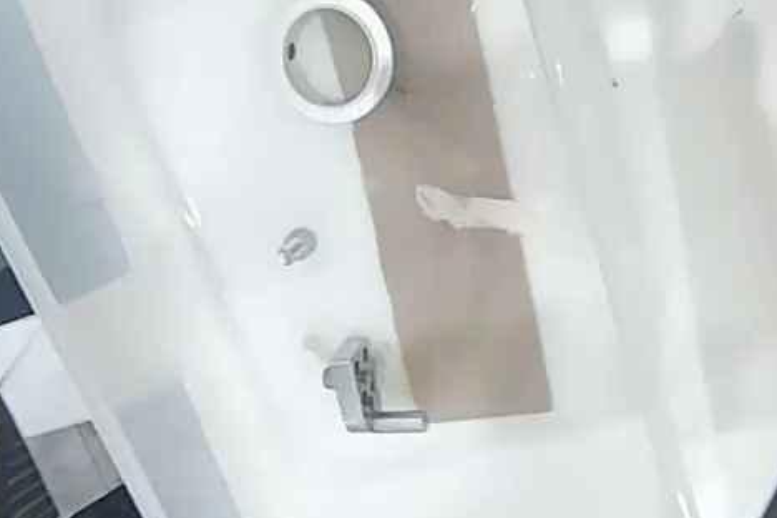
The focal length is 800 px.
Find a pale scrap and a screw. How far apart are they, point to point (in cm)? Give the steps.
Pale scrap: at (478, 208), depth: about 32.5 cm
Screw: at (294, 243), depth: about 34.5 cm
Difference across the image: about 7.8 cm
Depth difference = 34.5 - 32.5 = 2.0 cm
Straight-line distance = sqrt(difference across the image^2 + depth difference^2) = sqrt(7.8^2 + 2.0^2) = 8.1 cm
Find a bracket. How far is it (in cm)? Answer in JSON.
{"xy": [361, 392], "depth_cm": 34.9}
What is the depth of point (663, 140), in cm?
30.0
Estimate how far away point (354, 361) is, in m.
0.35
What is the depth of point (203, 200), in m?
0.35
